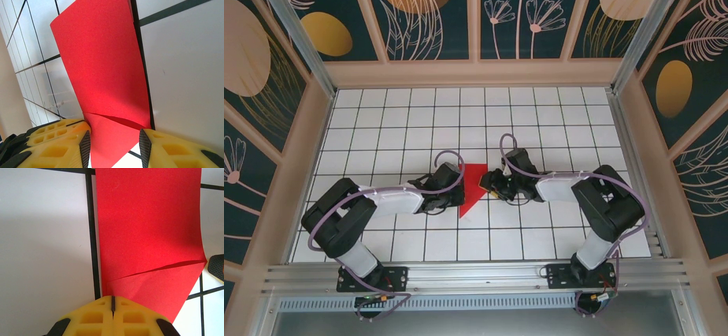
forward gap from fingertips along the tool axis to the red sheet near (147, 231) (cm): 3
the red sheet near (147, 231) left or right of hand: right
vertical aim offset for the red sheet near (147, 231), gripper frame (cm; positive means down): -4
